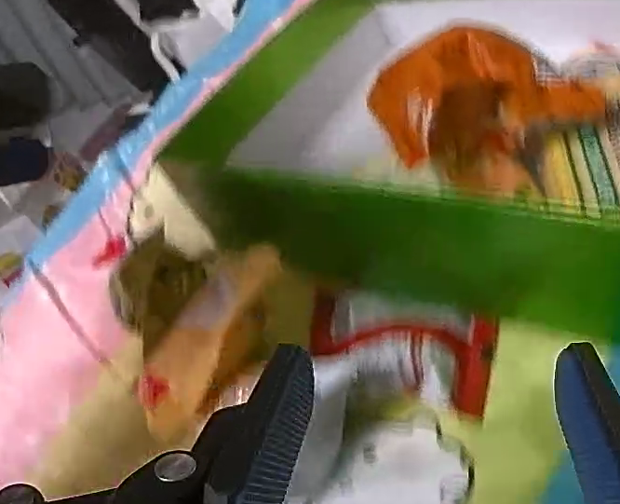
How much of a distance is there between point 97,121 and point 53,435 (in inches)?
66.53

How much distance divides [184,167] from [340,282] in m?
0.089

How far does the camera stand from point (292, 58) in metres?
0.332

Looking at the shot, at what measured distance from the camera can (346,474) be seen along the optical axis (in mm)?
209

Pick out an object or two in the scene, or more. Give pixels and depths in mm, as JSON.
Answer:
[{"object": "orange bag", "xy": [469, 102], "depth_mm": 207}]

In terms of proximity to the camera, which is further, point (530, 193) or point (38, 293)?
point (38, 293)

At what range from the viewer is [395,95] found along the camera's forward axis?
0.232 metres

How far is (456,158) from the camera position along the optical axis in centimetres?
21.5

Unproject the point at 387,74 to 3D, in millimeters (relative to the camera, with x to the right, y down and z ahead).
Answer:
(32, -77, 240)

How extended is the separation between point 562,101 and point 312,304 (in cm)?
13.9

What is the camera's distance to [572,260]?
15.2 centimetres

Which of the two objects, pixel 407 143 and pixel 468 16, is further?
pixel 468 16

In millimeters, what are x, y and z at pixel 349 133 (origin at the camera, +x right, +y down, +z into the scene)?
(23, -71, 343)

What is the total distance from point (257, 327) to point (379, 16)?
0.826 ft

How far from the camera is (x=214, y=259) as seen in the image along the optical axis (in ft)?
1.064

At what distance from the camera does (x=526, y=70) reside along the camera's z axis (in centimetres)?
20.1

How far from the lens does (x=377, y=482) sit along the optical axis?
0.200 meters
